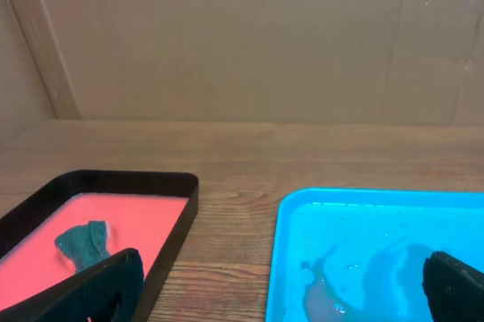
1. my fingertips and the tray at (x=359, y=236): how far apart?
25.1 cm.
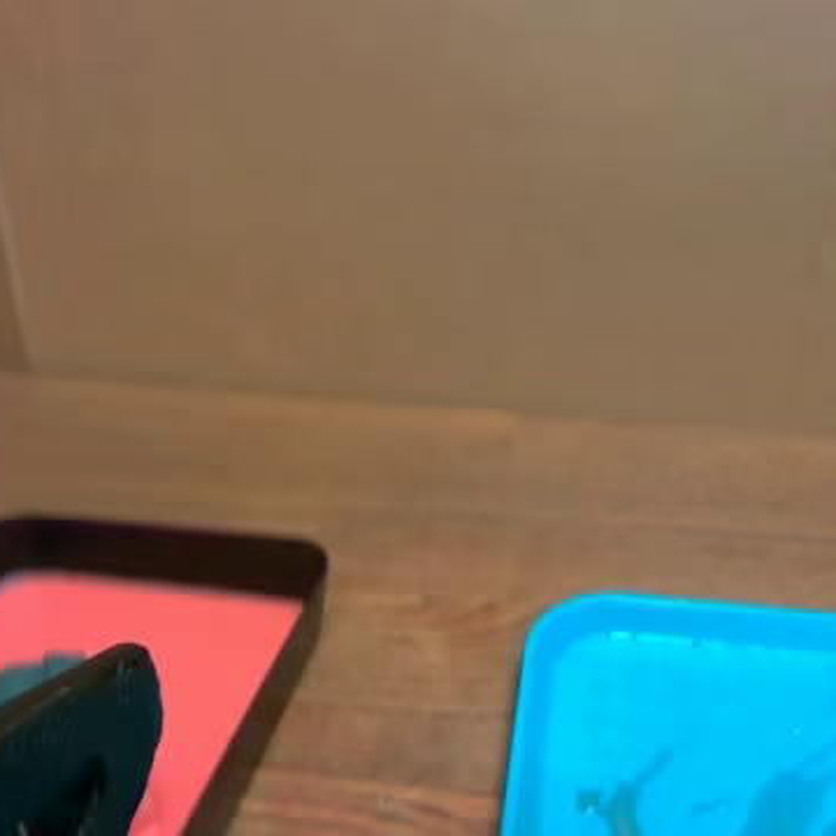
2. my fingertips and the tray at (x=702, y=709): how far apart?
27.7 cm.
